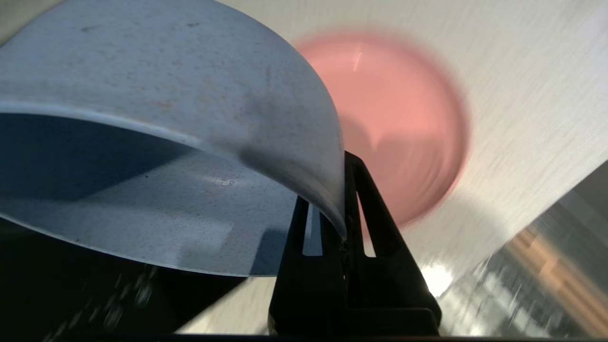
- Find the depth of the surface at (77, 320).
A) 245 mm B) 467 mm
- A) 245 mm
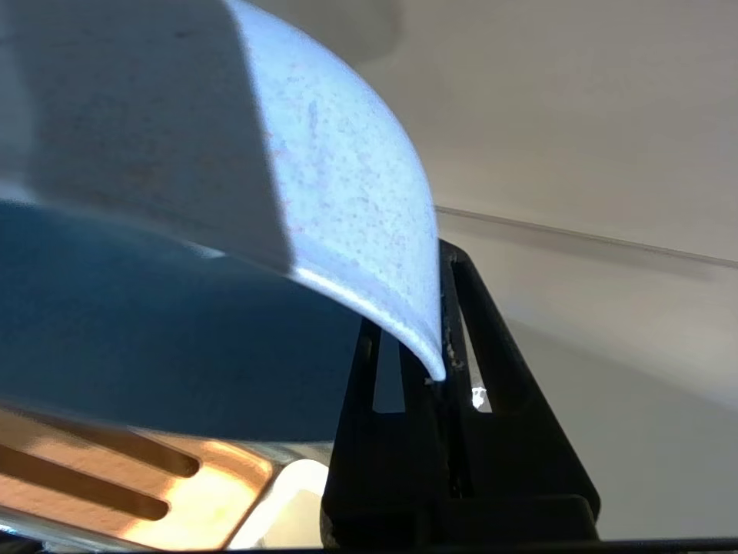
- Find the depth of the surface at (65, 434).
A) 85 mm B) 179 mm C) 19 mm D) 40 mm
- B) 179 mm
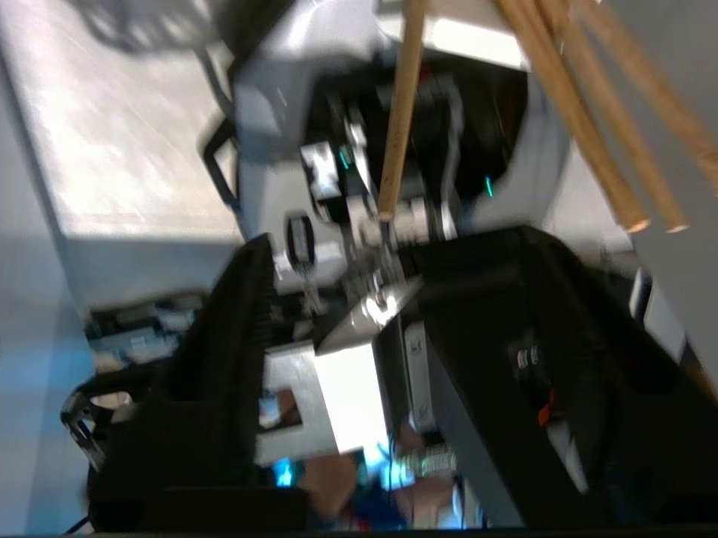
- Find the depth of the surface at (523, 110).
A) 3199 mm B) 1455 mm C) 301 mm D) 661 mm
- D) 661 mm
